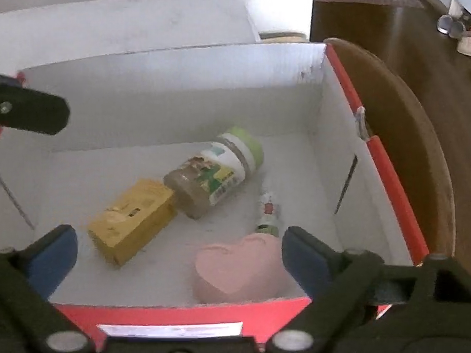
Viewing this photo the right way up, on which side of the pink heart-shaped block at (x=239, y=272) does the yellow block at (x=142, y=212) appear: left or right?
Left.
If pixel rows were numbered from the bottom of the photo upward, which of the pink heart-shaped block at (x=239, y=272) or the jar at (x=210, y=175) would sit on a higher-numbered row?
The jar.
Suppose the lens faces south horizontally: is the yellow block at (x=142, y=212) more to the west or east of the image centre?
East.
